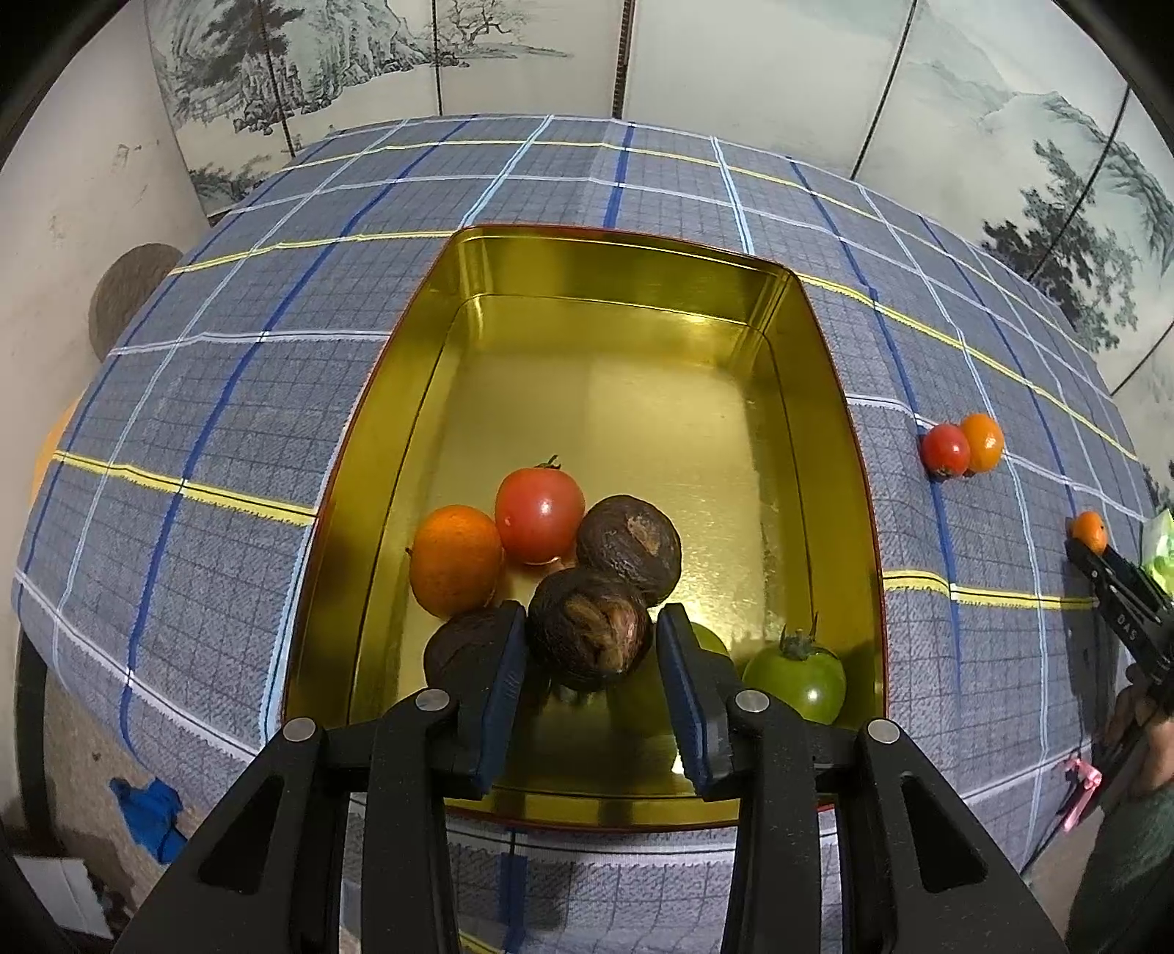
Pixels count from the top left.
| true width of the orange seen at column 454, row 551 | 2.9 cm |
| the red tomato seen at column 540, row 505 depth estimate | 14.7 cm |
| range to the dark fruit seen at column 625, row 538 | 14.1 cm |
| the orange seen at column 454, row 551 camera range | 13.0 cm |
